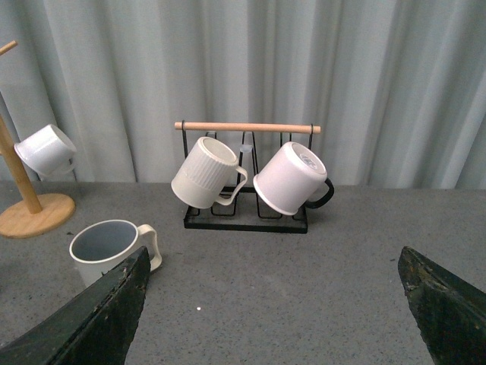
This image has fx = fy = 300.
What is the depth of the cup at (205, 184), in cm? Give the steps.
Real span ≈ 11.6 cm
Edge pixels: (191, 206), (230, 148)
Apparent span = sqrt((230 - 191)^2 + (206 - 148)^2) = 70 px
Distance = focal length * real span / apparent span = 300 * 11.6 / 70 = 49.7 cm
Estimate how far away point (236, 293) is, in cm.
43.0
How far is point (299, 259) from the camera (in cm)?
48.8
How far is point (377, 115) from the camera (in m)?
0.630
